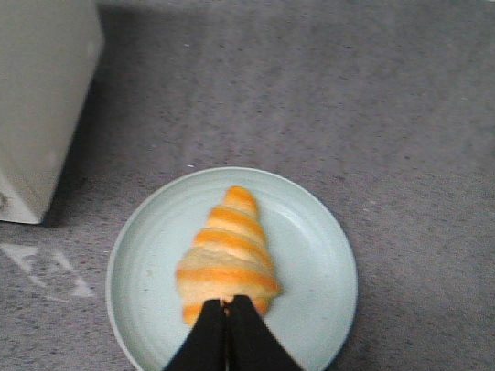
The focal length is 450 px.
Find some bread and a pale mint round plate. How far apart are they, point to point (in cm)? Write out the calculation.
Bread: at (225, 264), depth ≈ 33.9 cm
Pale mint round plate: at (309, 317), depth ≈ 37.2 cm
Gap across the image ≈ 8.4 cm
Depth gap = 37.2 − 33.9 = 3.3 cm
Distance = √(gap across the image² + depth gap²) = √(8.4² + 3.3²) = 9.0 cm
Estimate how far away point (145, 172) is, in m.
0.426
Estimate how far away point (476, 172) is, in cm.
44.3
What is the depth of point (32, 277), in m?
0.378
